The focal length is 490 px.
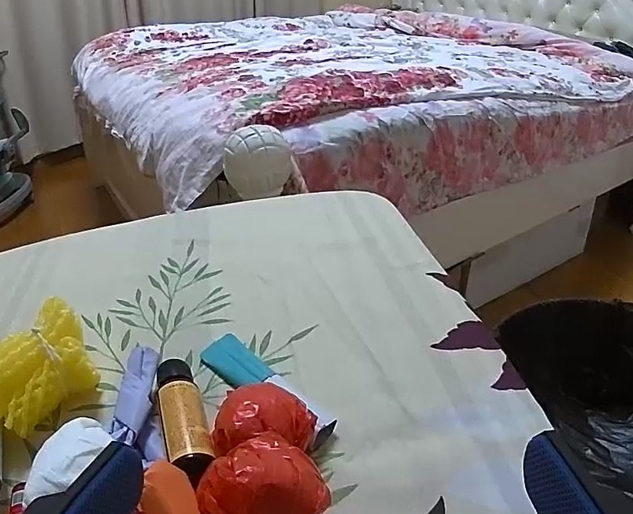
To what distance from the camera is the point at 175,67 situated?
114.4cm

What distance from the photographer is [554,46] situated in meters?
1.496

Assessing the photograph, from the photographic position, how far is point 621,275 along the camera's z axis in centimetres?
140.2

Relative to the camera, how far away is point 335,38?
4.956 ft

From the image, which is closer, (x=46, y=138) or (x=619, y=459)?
(x=619, y=459)

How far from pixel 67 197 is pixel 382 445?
91.41 inches

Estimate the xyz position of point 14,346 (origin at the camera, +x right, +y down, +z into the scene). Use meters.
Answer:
(-0.157, 0.042, 0.212)

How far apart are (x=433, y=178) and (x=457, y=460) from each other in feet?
2.363

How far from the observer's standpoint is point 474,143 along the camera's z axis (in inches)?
35.20

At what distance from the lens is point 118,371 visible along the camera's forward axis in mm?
263

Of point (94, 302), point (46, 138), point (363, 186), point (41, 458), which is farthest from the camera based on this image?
point (46, 138)

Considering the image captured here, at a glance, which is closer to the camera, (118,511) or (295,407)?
(118,511)

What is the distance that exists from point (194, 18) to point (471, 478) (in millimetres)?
3052

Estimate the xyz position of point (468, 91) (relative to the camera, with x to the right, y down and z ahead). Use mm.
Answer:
(302, -341, 908)

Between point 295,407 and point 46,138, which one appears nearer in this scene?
point 295,407

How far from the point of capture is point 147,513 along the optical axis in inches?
6.08

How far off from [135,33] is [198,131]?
1478mm

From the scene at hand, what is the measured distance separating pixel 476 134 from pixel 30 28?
250.6 cm

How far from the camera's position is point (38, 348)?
219mm

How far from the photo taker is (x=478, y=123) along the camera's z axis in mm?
875

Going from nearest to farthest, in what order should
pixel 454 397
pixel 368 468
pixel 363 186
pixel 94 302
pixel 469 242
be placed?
pixel 368 468, pixel 454 397, pixel 94 302, pixel 363 186, pixel 469 242

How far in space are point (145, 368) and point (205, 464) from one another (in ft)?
0.221

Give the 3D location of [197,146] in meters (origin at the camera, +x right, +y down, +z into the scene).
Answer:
(-0.172, -0.162, 0.676)
